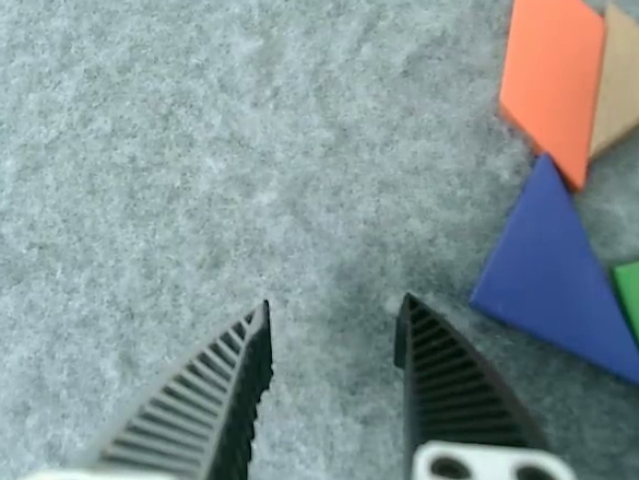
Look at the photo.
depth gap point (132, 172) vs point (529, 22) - 3 cm
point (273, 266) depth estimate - 16 cm
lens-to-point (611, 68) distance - 14 cm
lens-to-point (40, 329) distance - 18 cm
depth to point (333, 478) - 15 cm
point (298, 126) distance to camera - 16 cm
